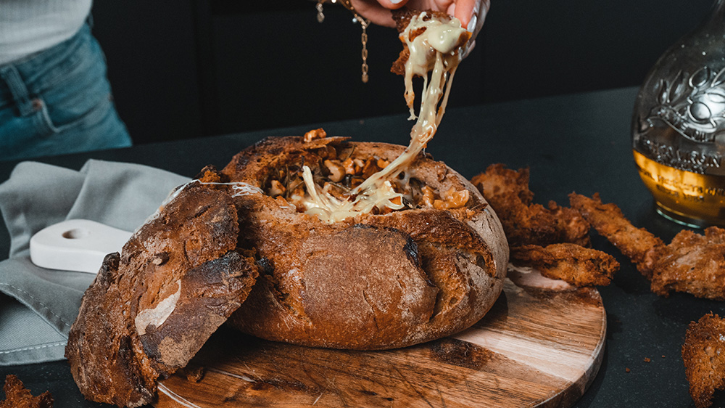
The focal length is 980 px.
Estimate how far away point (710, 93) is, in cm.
88.9
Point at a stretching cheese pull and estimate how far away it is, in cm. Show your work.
Location: (433, 103)
Opposite edges: (339, 221), (458, 20)
Size in the image = sqrt((458 - 339)^2 + (221 - 20)^2) = 234 px
Real size ≈ 18.9 cm
Distance = focal length * real size / size in the image = 980 * 18.9 / 234 = 79.2 cm
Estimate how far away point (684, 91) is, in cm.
90.7
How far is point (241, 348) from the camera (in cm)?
77.7
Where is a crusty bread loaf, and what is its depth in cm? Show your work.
Location: (291, 266)
Opposite edges: (73, 324), (497, 219)
Size in the image = sqrt((497 - 73)^2 + (324 - 219)^2) = 437 px
Real size ≈ 33.2 cm
Distance = focal length * real size / size in the image = 980 * 33.2 / 437 = 74.5 cm
